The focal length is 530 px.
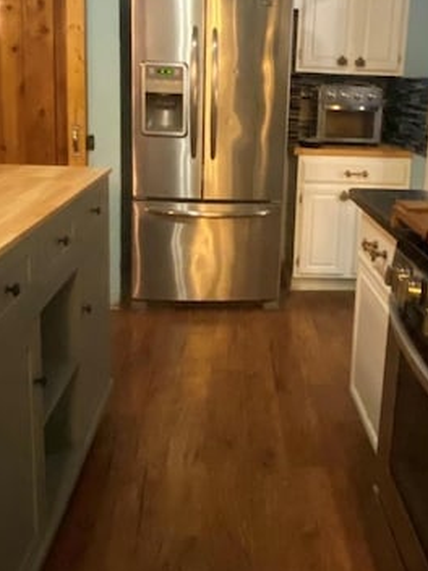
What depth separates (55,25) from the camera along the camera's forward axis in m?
2.63

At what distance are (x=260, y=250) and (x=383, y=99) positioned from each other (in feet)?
4.29

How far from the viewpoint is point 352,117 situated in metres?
3.11

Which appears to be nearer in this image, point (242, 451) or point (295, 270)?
point (242, 451)

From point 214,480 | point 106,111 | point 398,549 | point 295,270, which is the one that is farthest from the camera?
point 295,270

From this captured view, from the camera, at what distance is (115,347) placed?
2783 millimetres

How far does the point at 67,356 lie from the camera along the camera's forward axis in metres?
1.79

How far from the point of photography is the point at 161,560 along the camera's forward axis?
1665mm

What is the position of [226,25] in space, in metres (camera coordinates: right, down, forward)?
(0.07, -1.35, 2.53)

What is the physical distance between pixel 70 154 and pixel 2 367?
6.13ft

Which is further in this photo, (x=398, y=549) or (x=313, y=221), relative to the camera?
(x=313, y=221)

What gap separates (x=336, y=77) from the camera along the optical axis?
3.35 meters

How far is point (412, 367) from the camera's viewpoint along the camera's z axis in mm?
1147

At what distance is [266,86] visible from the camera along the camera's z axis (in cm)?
266

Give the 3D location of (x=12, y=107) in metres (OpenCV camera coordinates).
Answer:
(-1.04, -0.96, 2.80)

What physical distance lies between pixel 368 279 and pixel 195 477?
0.87m

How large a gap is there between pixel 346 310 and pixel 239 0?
1.84 metres

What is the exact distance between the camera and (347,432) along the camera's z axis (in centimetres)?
213

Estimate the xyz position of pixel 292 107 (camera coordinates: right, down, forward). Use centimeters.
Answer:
(55, -124, 343)

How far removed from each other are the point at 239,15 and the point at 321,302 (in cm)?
173

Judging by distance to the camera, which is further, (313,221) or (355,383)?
(313,221)

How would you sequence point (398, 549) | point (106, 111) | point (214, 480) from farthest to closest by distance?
point (106, 111) → point (214, 480) → point (398, 549)

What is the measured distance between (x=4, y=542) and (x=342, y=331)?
196cm
